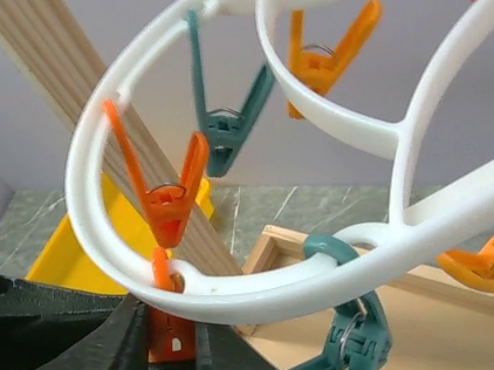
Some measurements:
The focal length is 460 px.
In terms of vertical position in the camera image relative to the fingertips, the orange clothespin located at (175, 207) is further up.
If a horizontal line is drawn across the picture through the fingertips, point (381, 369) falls below it.
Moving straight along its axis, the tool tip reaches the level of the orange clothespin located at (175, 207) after 1.6 inches.
